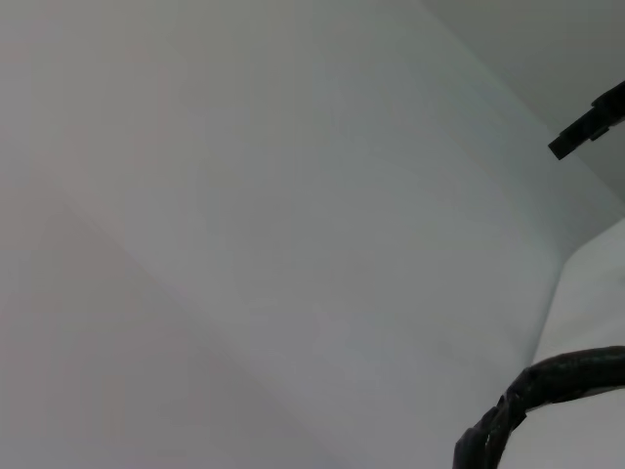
What's the camera depth reading for point <87, 400>, in centimeters? Roughly is fine.
=> 36 cm
Looking at this photo, is point <143, 39> or point <52, 361> farther from where the picture was taken?
=> Point <143, 39>
Compared to point <329, 449>, how much farther from the lens is point <443, 419>, in centimeters? Roughly is fine.
=> 7 cm
What's the distance from my viewpoint to point <410, 176>, in centimeters? Roughly is fine.
=> 65 cm
Guess how far point <395, 216> is from the lens. Measure in centimeters. Roughly is fine.
=> 60 cm
